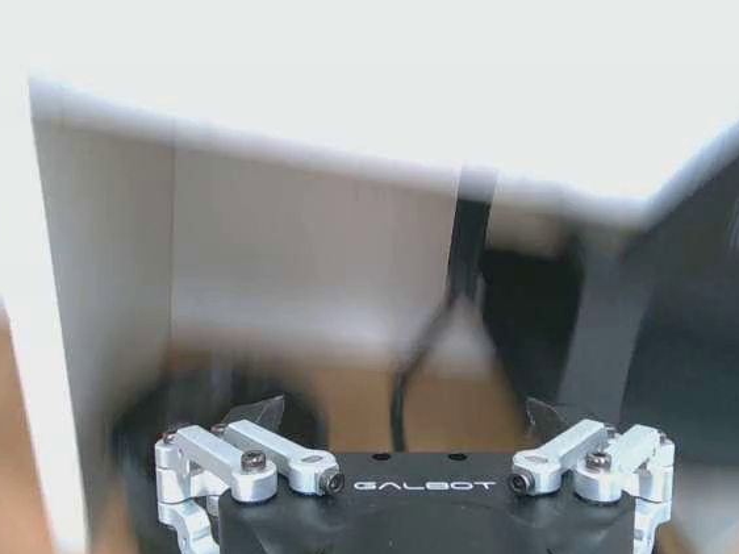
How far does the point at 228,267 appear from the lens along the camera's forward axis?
89.8cm

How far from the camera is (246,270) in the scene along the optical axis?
90.4 centimetres

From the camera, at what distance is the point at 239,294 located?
3.034 feet

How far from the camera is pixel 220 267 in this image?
0.896 m
